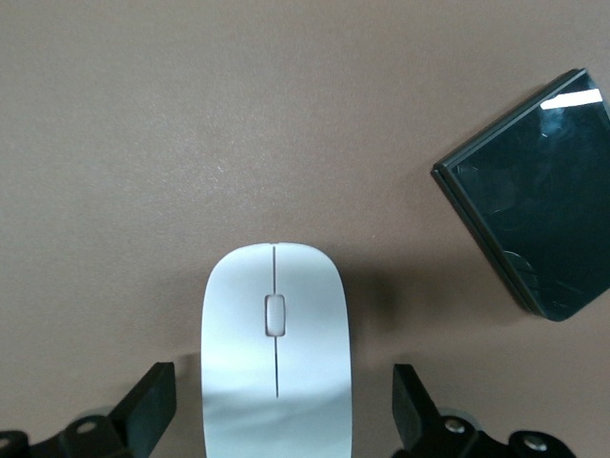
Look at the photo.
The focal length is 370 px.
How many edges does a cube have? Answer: Twelve
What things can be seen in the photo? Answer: A computer mouse, a dark glossy box-like object and gripper fingers
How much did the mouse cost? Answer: Can't tell from the photo
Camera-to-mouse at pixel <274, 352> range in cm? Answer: 14.6 cm
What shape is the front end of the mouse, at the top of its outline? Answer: Rounded
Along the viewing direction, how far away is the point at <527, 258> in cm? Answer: 15.6 cm
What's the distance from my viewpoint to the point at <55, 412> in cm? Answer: 15.9 cm
